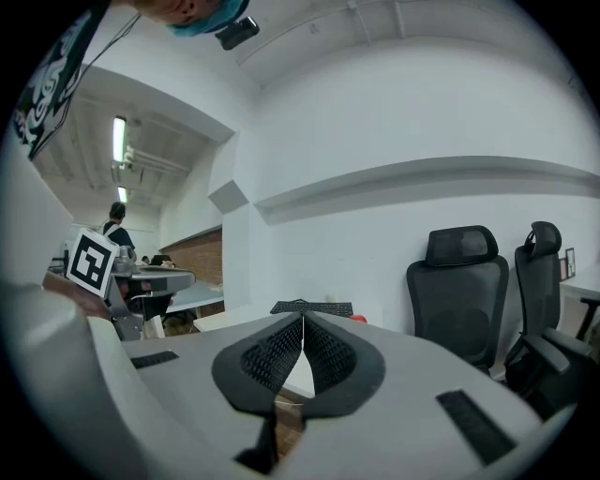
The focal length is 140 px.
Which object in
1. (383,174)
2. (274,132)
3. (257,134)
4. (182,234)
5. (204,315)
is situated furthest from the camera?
(182,234)

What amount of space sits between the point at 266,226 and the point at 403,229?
96.8cm

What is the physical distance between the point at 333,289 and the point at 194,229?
2.080 m

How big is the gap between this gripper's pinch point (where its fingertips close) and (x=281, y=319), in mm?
17

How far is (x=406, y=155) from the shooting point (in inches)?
21.03

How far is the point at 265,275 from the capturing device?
1.090 meters

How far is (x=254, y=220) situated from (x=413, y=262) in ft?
3.484

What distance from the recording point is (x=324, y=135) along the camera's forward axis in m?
0.770

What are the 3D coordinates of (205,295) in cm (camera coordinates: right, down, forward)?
(-94.2, 53.5, 118.4)

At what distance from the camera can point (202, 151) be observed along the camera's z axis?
7.131 ft

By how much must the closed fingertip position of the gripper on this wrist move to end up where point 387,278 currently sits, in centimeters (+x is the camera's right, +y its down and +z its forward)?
(47.4, 15.4, 59.0)

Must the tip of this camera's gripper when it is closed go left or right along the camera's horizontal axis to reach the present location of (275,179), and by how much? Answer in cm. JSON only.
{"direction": "left", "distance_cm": 18.4}

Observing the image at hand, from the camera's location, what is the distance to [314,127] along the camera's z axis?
32.06 inches

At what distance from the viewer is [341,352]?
6.1 cm

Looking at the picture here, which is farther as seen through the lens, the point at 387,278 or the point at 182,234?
the point at 182,234

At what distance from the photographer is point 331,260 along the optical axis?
2.859ft

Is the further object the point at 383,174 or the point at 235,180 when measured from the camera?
the point at 235,180

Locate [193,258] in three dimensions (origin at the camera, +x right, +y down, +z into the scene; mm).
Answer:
(-1869, 297, 2092)

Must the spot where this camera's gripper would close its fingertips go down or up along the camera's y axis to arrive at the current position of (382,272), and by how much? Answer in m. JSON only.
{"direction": "down", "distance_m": 0.120}

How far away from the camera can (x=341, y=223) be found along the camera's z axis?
2.806ft

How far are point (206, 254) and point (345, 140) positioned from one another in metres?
2.130

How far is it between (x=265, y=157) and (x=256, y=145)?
0.785ft

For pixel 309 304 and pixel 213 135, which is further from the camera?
pixel 213 135

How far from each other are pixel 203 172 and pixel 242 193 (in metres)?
1.630

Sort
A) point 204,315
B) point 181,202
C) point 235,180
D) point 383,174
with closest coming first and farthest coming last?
point 383,174, point 235,180, point 204,315, point 181,202

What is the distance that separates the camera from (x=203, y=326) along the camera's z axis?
52.9cm

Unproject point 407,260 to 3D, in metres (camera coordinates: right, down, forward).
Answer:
(0.558, 0.102, 0.653)
